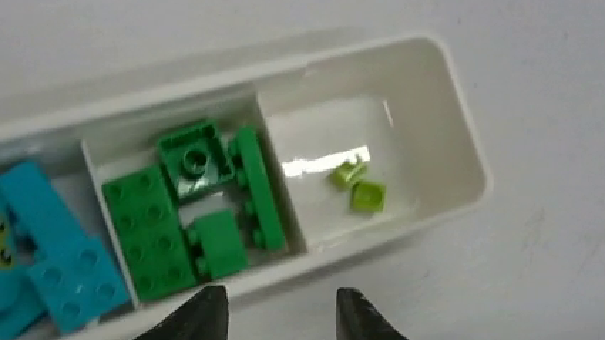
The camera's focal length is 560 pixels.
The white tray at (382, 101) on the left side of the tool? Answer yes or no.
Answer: no
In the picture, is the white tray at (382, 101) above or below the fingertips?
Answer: above
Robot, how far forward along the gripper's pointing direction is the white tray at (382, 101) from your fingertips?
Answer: roughly 199 millimeters
